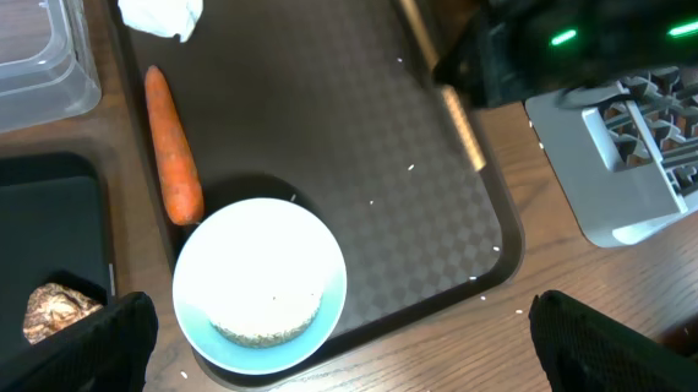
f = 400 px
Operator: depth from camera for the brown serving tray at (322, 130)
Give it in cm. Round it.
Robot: 36cm
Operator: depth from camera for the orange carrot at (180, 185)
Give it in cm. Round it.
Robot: 30cm
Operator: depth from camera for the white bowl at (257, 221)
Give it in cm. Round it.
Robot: 30cm
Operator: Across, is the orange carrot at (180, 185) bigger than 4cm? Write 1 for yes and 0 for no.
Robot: 0
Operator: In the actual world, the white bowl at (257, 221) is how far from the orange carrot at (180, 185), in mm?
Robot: 65mm
